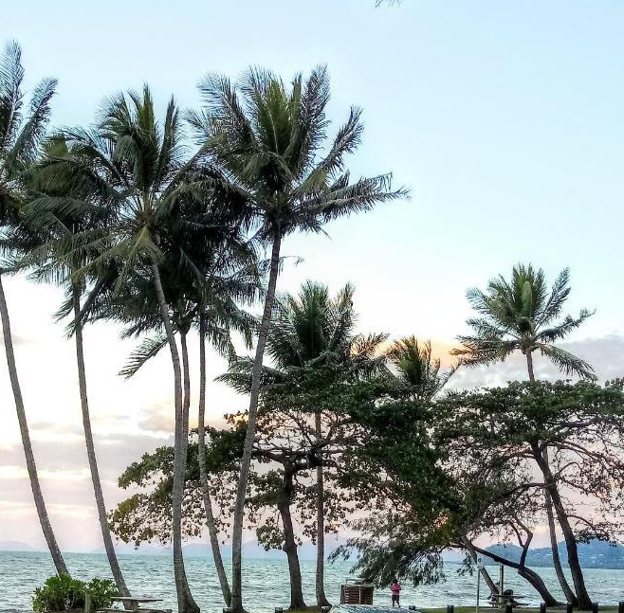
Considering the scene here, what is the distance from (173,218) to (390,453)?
36.5ft

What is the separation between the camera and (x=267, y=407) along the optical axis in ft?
117

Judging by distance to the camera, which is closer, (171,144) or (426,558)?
(171,144)

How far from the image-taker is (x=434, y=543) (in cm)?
3545

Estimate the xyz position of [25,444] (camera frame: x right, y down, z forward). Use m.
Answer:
(-9.25, 4.46, 30.60)

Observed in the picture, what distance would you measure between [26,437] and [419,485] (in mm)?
13471

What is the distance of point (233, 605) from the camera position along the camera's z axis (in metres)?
30.9

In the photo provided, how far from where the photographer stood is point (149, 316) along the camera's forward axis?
115 feet

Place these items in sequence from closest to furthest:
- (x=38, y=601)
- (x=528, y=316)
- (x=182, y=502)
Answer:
1. (x=38, y=601)
2. (x=182, y=502)
3. (x=528, y=316)

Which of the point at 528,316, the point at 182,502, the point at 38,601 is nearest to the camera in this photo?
the point at 38,601

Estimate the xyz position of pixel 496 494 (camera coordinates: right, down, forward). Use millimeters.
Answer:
(7007, 7142, 36778)

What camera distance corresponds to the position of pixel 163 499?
3666 cm

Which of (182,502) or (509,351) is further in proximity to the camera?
(509,351)

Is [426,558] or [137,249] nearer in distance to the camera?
[137,249]

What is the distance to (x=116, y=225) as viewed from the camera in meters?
31.4

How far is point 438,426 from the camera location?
36.4 meters

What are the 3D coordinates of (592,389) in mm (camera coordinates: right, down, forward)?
(10404, 3099, 36022)

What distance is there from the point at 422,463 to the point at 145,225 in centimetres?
1269

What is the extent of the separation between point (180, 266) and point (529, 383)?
14.8 m

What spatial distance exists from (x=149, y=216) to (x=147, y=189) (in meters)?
0.91

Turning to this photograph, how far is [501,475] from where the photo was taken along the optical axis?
122 ft

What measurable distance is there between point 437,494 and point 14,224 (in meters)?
17.4

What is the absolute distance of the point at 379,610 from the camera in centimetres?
1389
